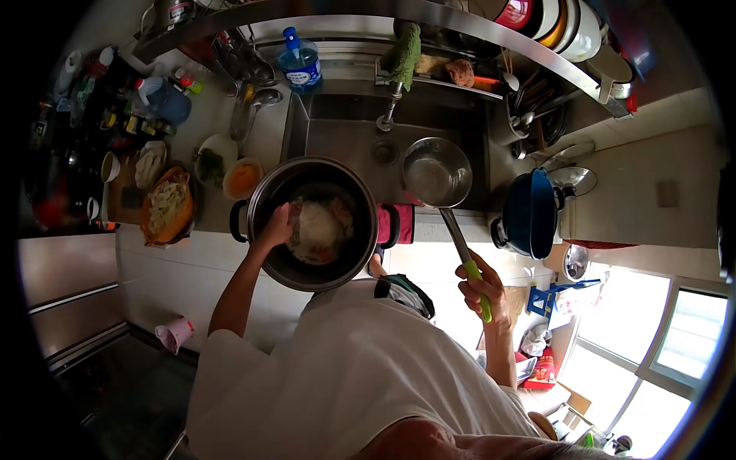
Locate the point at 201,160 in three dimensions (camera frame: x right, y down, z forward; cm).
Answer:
(-56.7, -20.2, 58.3)

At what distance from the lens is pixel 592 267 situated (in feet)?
4.14

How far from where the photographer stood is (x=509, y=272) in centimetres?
161.6

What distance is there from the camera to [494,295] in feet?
1.11

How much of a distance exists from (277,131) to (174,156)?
432 mm

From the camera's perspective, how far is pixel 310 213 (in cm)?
59.3

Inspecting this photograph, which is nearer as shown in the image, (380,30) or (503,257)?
(380,30)

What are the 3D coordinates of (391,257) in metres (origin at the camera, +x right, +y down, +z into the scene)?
(0.090, 0.217, 1.490)

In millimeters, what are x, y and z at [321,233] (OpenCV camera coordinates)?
(-142, 26, 591)

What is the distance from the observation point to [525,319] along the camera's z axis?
1.55m

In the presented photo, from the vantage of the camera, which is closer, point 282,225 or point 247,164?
point 282,225

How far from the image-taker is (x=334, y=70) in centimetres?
67.4

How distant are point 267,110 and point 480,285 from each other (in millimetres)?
731

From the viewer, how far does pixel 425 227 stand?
2.295 ft

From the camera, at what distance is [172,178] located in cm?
53.9

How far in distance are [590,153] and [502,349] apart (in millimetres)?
732

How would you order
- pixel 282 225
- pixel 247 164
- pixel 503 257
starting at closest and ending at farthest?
pixel 282 225, pixel 247 164, pixel 503 257

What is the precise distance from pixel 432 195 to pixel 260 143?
520 millimetres

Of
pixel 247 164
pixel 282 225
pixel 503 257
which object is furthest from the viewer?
pixel 503 257

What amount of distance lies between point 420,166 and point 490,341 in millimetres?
408

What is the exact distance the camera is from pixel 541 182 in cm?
54.5

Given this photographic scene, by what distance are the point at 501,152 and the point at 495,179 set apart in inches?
4.19
